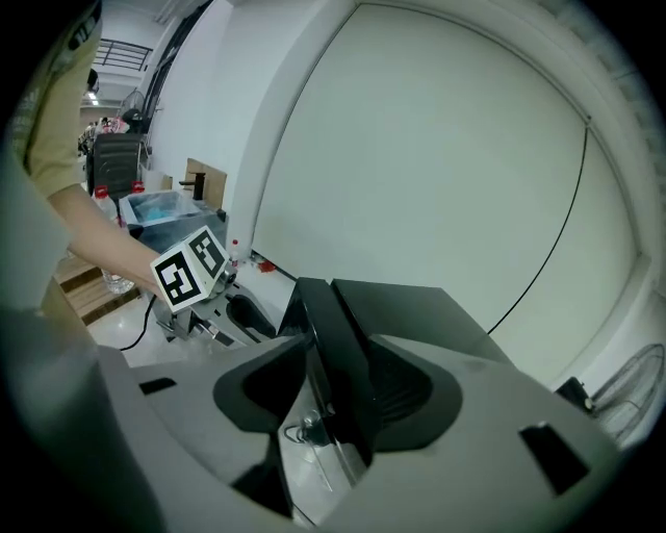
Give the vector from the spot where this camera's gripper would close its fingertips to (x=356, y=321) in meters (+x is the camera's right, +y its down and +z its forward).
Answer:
(0.027, 0.006, 0.040)

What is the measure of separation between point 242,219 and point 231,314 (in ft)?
2.986

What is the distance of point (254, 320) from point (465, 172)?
960mm

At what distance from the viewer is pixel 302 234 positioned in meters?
0.939

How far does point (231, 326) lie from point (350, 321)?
0.162m

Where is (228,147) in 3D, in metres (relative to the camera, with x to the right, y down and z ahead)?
(-0.613, -0.648, 0.678)

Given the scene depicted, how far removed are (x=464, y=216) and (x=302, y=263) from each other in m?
0.951

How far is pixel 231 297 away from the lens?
0.214 m

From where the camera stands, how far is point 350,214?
80.8cm

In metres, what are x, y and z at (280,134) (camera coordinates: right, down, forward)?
(-0.336, -0.764, 0.776)

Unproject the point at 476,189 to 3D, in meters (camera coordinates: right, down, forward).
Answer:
(0.666, -0.337, 0.563)

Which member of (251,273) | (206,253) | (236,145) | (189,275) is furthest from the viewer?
(251,273)

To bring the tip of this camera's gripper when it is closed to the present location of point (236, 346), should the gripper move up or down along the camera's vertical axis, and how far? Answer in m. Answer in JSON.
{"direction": "down", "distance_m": 0.065}

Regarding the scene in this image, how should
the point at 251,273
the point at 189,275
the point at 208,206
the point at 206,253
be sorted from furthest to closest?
the point at 251,273, the point at 208,206, the point at 206,253, the point at 189,275

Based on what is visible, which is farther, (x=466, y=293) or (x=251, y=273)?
(x=251, y=273)

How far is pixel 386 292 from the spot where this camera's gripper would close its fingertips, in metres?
0.147

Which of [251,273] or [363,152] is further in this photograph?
[251,273]

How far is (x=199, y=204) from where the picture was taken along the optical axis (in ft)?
2.390

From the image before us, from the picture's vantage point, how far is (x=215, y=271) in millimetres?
172

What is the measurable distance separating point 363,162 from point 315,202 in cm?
33.0

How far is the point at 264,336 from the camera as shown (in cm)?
22.5

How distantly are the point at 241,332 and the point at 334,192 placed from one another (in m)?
0.774

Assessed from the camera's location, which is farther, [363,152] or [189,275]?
[363,152]

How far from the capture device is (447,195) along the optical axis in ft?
2.035

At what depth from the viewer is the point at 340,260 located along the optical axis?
35.72 inches

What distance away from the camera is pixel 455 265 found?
2.309 feet

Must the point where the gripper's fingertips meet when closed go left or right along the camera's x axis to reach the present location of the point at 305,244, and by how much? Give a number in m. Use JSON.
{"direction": "left", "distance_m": 0.180}
